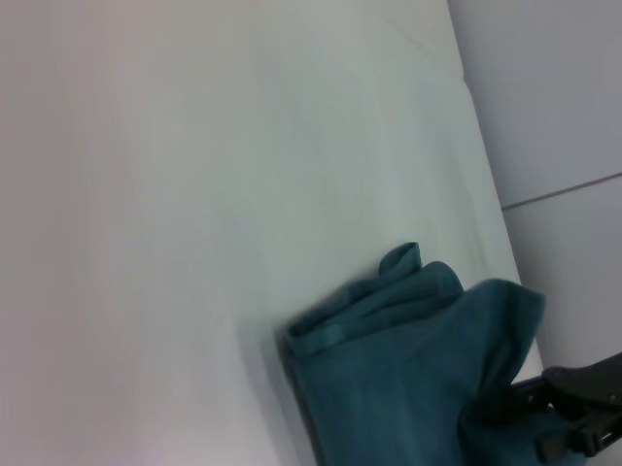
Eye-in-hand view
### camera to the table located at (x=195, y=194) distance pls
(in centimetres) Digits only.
33

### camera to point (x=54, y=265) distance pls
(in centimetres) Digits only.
24

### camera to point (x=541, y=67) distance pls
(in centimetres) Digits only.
86

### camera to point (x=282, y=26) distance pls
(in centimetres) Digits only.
46

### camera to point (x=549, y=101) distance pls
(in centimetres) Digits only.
86

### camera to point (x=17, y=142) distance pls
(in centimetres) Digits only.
25

